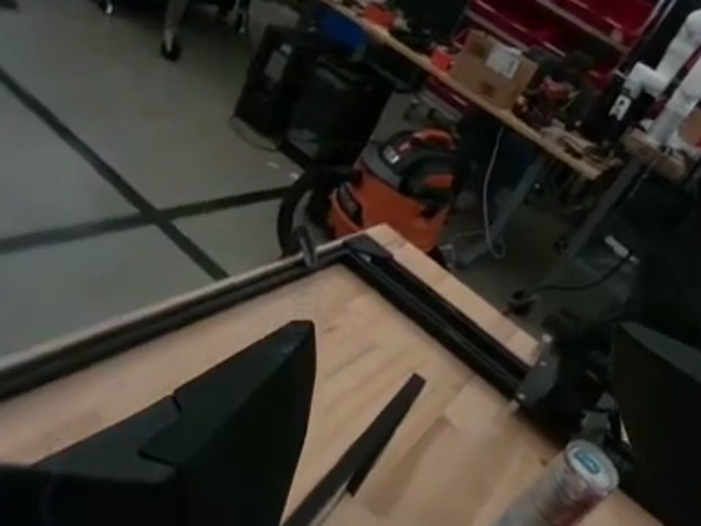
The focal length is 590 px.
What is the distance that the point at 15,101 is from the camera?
2530 millimetres

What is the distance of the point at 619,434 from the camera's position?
72.4cm

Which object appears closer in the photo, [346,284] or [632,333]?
[632,333]

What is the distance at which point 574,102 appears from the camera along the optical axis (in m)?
2.911

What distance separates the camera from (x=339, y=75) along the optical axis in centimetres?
300.3

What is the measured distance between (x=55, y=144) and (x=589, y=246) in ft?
9.166

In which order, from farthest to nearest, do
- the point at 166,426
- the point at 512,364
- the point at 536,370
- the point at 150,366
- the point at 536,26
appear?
the point at 536,26 > the point at 512,364 > the point at 536,370 > the point at 150,366 > the point at 166,426

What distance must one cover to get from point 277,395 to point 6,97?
289.2cm

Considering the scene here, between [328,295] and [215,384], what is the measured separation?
70.7 cm

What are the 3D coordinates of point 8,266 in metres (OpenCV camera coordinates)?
(-0.979, 0.009, 1.800)

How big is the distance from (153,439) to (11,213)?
2204mm

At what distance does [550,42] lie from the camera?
4.084 m

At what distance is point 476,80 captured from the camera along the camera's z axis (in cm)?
279.4

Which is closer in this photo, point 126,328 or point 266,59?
point 126,328

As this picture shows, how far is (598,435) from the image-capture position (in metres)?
0.723

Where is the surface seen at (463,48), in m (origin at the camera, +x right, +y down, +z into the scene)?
(0.554, -1.052, 2.816)

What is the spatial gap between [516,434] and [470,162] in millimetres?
1958

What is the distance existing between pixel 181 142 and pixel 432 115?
65.02 inches

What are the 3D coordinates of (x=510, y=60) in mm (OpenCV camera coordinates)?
(766, -966, 2726)

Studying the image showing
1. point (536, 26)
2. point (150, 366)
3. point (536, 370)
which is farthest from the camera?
point (536, 26)

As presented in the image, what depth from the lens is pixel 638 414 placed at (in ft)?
0.302

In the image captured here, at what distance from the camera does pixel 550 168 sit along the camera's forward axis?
310.0 centimetres

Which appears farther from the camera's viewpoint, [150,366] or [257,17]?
[257,17]
